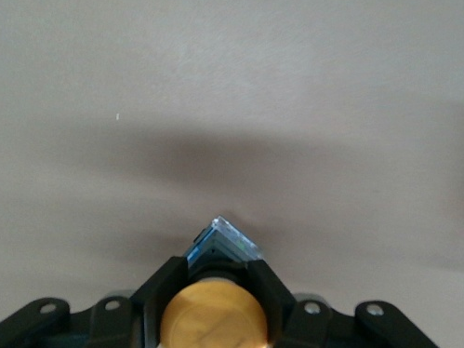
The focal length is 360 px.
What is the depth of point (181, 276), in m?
0.147
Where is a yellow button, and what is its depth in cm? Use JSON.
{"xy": [214, 323], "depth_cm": 12.2}
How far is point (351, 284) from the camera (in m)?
0.239
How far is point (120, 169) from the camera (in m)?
0.225
